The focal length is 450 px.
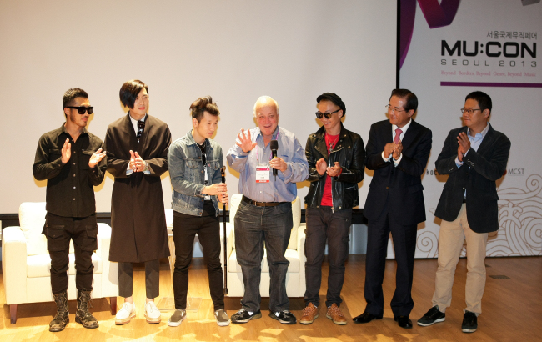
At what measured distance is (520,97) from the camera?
6.37 m

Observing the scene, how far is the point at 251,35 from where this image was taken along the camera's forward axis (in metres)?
5.61

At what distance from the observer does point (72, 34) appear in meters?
5.32

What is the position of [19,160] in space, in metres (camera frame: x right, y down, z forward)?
(-2.93, -0.12, 5.29)

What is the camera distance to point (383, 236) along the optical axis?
12.9 feet

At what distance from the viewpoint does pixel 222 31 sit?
5559mm

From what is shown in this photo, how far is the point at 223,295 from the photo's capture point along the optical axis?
157 inches

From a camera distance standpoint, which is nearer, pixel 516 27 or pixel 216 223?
pixel 216 223

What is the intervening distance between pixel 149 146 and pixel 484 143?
113 inches

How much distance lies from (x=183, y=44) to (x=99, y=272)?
2849 mm

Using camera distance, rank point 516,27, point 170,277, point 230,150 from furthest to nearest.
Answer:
point 516,27 > point 170,277 > point 230,150

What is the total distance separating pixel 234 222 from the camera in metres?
3.96

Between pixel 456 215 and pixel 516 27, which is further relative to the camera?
pixel 516 27

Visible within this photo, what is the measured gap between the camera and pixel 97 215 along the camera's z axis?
5.47 metres

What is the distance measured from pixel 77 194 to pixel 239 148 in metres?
1.39

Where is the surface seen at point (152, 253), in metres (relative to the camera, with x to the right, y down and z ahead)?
(-1.01, 0.70, 3.85)

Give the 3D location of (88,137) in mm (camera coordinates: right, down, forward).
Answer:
(-1564, -290, 3898)

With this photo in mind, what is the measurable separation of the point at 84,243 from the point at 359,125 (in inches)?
142

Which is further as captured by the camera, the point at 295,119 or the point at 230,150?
the point at 295,119

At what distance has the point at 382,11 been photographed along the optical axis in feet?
19.1

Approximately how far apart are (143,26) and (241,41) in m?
1.17

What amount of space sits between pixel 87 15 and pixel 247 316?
12.8ft

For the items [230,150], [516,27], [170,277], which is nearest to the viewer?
[230,150]
